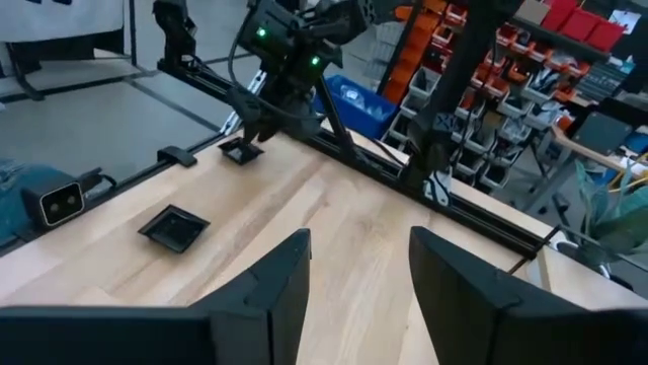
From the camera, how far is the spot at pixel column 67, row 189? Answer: 36.9 centimetres
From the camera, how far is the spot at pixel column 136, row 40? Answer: 265.3 centimetres
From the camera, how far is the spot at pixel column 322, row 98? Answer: 65.7 centimetres
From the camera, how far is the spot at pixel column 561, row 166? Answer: 243.8 centimetres
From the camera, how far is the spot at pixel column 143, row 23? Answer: 265.7 centimetres
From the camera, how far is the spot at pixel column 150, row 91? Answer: 241.0 centimetres
